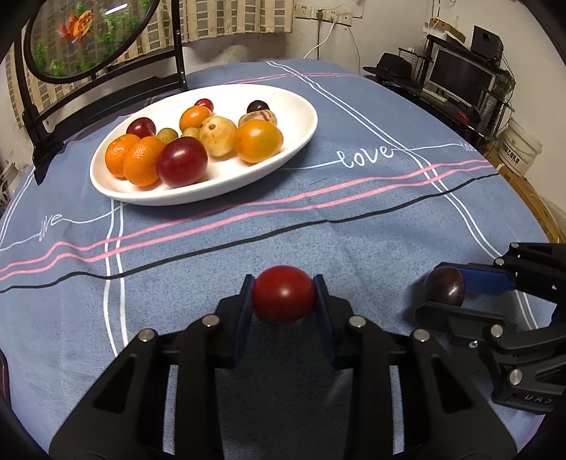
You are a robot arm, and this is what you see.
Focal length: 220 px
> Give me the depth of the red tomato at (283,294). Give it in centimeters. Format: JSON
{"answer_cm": 9.9}
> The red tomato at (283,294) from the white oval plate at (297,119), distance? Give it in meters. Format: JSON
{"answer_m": 0.195}
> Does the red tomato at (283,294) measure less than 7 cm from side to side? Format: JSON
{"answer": true}
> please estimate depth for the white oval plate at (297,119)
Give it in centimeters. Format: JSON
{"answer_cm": 22.2}
